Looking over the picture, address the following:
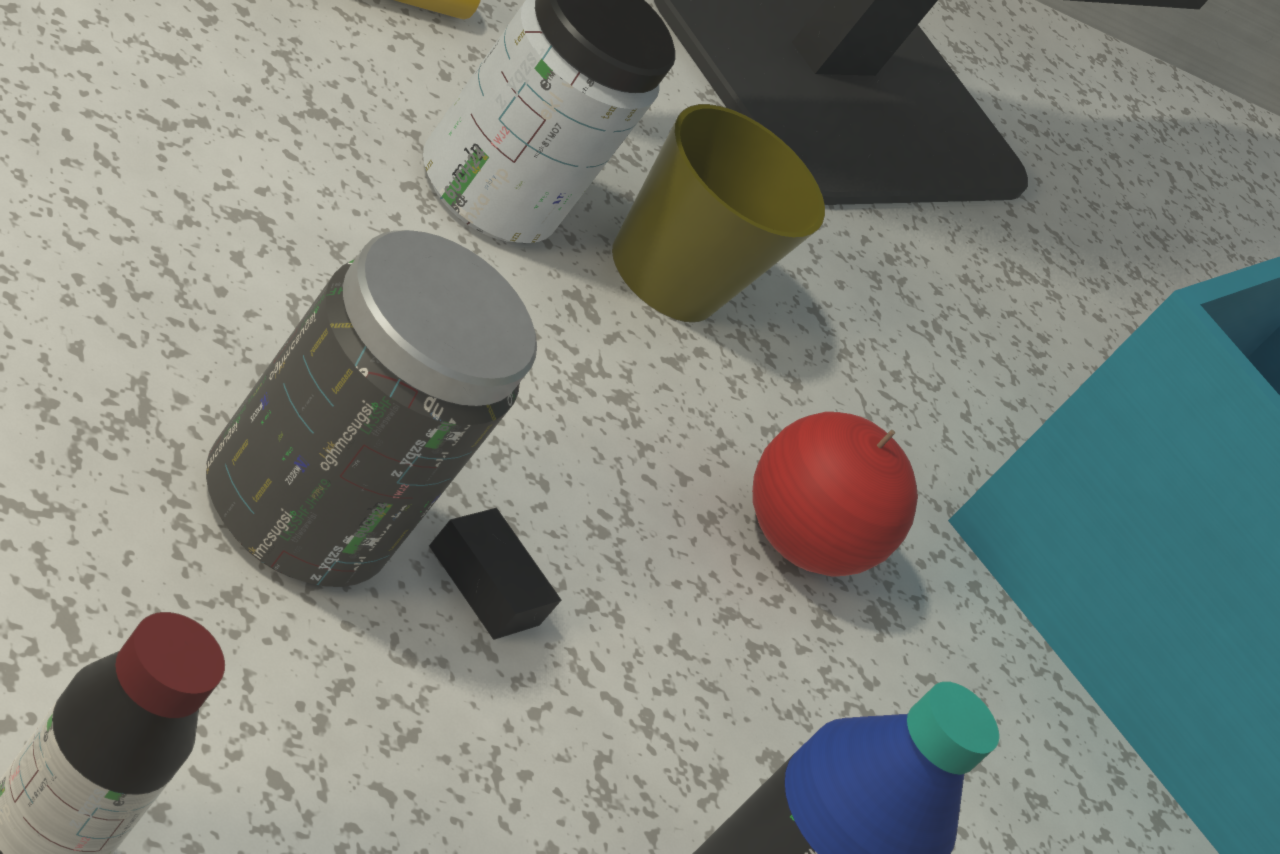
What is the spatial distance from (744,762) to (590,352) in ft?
0.734

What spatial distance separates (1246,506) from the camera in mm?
1192

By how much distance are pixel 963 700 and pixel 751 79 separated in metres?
0.598

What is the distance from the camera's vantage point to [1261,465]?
1184 millimetres

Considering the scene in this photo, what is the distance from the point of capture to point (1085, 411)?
1.233 m

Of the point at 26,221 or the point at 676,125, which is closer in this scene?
the point at 26,221

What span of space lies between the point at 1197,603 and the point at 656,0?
469mm

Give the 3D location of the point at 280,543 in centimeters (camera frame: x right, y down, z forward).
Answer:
(-13.4, 4.4, 99.4)

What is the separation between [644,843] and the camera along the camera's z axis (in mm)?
1025

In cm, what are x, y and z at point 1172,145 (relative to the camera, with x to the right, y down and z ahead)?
(34.6, -18.3, 172.7)

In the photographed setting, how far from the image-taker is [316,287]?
44.76 inches

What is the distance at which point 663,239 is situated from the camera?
1.244 metres

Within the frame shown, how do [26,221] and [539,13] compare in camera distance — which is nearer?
[26,221]

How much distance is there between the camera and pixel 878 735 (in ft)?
3.048

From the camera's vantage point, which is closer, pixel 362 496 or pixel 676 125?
pixel 362 496

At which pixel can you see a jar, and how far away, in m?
[371, 408], 0.950 m

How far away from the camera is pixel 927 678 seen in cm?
119.7

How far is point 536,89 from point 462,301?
0.231m
